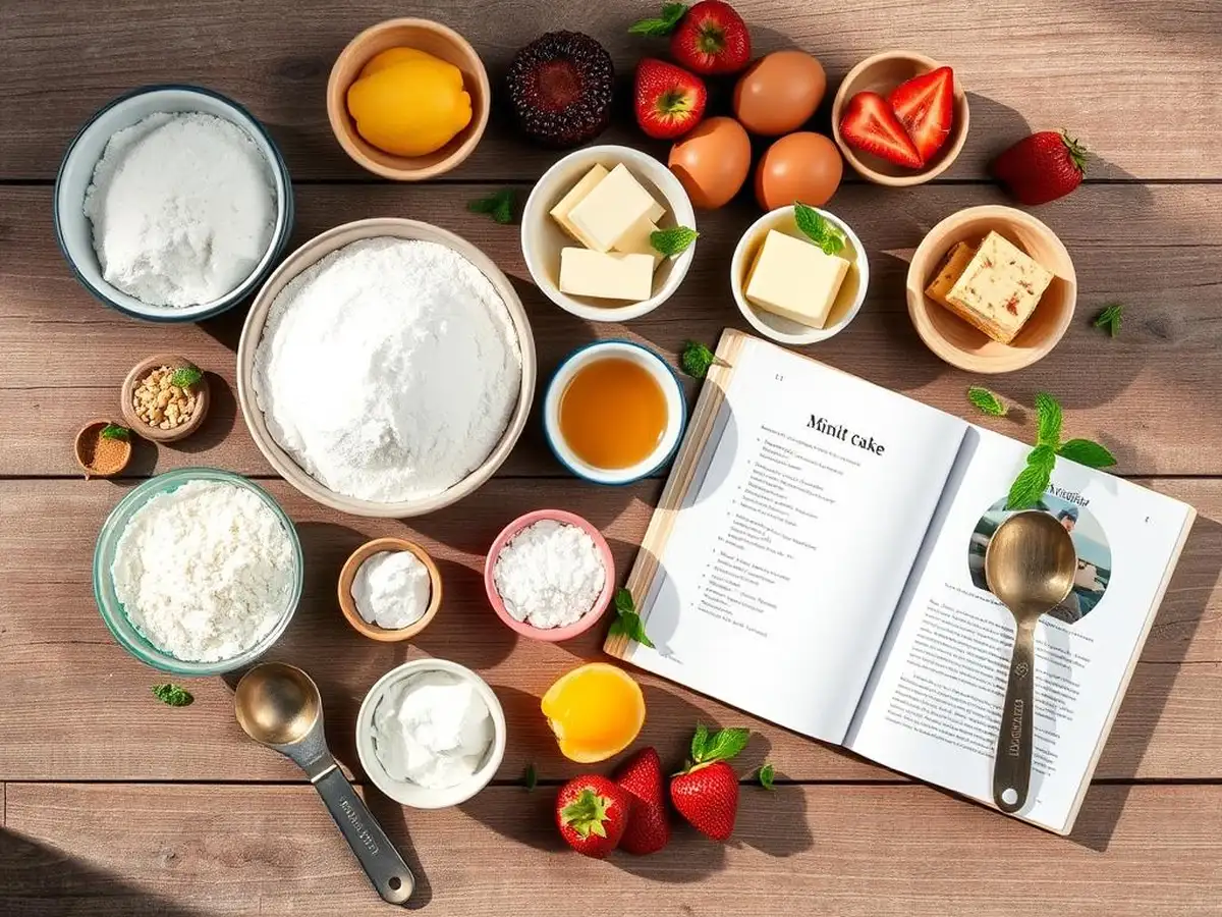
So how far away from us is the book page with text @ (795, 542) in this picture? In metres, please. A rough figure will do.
0.79 metres
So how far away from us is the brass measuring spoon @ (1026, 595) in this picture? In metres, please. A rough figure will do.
0.79 metres
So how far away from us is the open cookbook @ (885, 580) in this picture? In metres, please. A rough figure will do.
0.79 metres
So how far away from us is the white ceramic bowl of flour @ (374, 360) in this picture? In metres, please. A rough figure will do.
0.68 metres
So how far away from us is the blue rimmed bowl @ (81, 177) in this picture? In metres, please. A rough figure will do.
0.74 metres
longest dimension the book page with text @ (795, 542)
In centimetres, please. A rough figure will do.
22 centimetres
